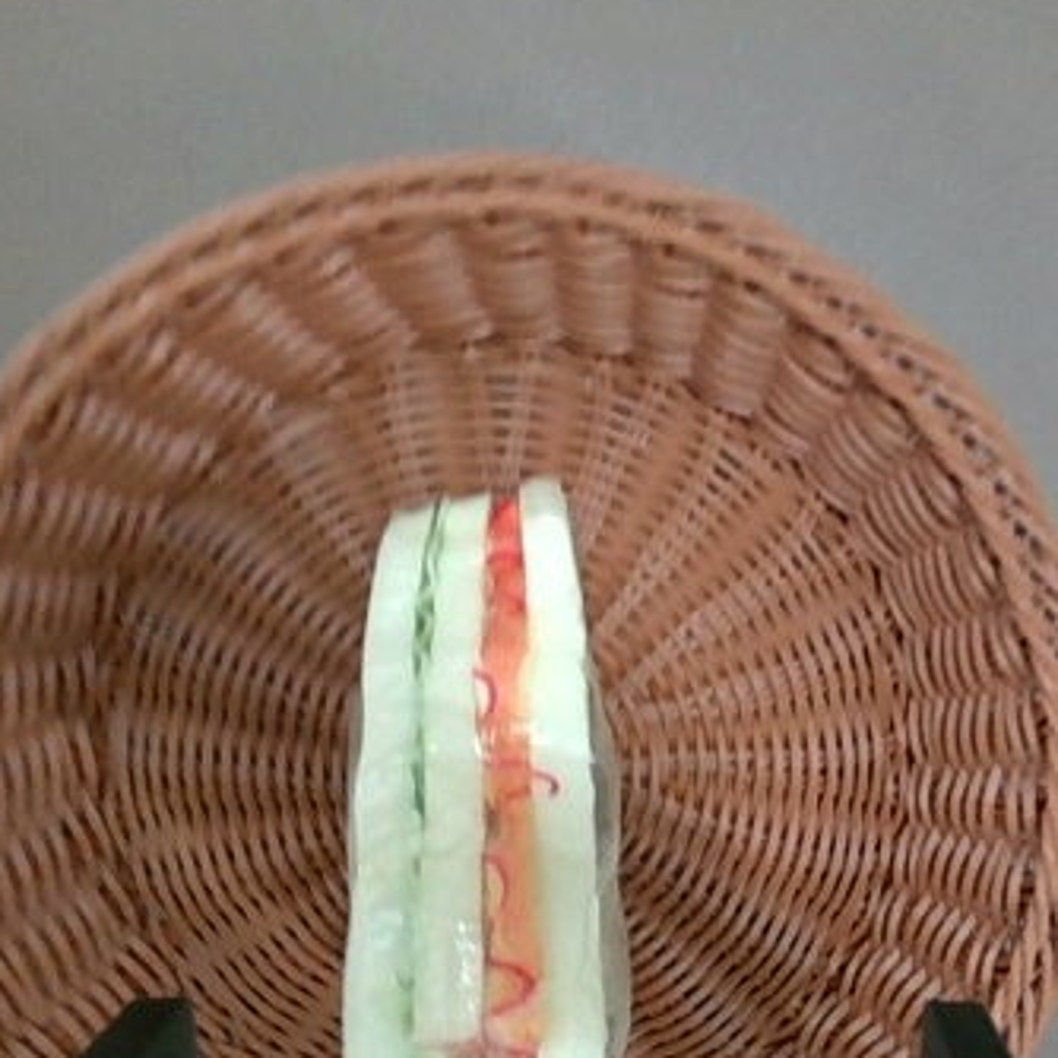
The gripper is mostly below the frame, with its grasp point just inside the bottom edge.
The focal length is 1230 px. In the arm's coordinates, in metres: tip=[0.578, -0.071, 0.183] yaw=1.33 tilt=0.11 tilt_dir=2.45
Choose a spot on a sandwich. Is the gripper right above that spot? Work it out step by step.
Sandwich: pixel (479, 834)
Going straight down, the gripper lands at: (578, 873)
Offset right in the picture ≈ -0.018 m
Offset up in the picture ≈ 0.007 m
Picture right, in the arm's axes = (cos(yaw), sin(yaw)) = (cos(1.33), sin(1.33)) = (0.238, 0.971)
Picture up, in the arm's axes = (-sin(yaw), cos(yaw)) = (-0.971, 0.238)
Move = offset right × picture right + offset up × picture up = -0.018 × (0.238, 0.971) + 0.007 × (-0.971, 0.238) = (-0.011, -0.016) m
Goal = tip + move = (0.578, -0.071) + (-0.011, -0.016) = (0.567, -0.087) m
Length of the move = √((-0.011)² + (-0.016)²) = 0.019 m
Lined up (within 0.02 m)? 0.019 < 0.02, so yes
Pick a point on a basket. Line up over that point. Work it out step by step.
Basket: pixel (875, 517)
Going straight down, the gripper lands at: (578, 873)
Offset right in the picture ≈ 0.078 m
Offset up in the picture ≈ 0.069 m
Picture right, in the arm's axes = (cos(yaw), sin(yaw)) = (cos(1.33), sin(1.33)) = (0.238, 0.971)
Picture up, in the arm's axes = (-sin(yaw), cos(yaw)) = (-0.971, 0.238)
Move = offset right × picture right + offset up × picture up = 0.078 × (0.238, 0.971) + 0.069 × (-0.971, 0.238) = (-0.048, 0.092) m
Goal = tip + move = (0.578, -0.071) + (-0.048, 0.092) = (0.530, 0.021) m
Length of the move = √((-0.048)² + 0.092²) = 0.104 m
Lined up before moving (within 0.02 m)? 0.104 ≥ 0.02, so no
